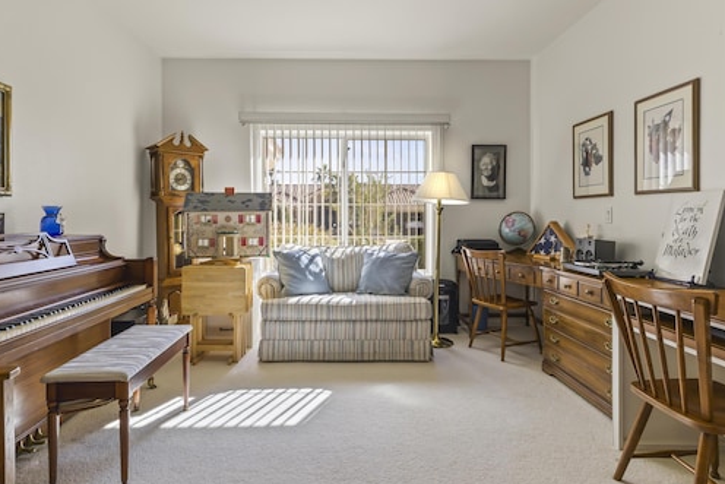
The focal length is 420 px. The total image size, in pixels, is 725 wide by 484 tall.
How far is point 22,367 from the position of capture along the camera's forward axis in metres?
2.06

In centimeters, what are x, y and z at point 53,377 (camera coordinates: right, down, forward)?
(-127, 55, 171)

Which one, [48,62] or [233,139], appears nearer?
[48,62]

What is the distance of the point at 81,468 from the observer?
6.32 feet

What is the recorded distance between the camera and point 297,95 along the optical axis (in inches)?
167

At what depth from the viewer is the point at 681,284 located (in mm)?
2319

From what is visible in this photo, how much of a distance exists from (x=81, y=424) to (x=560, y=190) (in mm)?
3990

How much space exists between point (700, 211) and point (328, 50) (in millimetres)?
3191

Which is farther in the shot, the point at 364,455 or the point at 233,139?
the point at 233,139

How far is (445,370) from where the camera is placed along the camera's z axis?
10.6 feet

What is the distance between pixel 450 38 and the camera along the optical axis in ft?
12.4

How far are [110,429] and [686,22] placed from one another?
3.92m

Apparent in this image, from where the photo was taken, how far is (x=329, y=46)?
3.90 m

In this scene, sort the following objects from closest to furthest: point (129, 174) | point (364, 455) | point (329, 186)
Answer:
point (364, 455), point (129, 174), point (329, 186)

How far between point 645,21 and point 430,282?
232 centimetres

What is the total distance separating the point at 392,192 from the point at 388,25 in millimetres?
1616

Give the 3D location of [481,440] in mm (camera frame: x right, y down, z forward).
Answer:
(602, 1007, 2254)

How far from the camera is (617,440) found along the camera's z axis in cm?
221

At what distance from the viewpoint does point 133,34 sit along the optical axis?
359cm

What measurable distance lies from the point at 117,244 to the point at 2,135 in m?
1.41

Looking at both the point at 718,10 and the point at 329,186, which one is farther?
the point at 329,186

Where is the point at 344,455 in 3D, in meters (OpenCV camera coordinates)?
(-0.09, 1.02, 2.09)

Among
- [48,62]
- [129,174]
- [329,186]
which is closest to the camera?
[48,62]
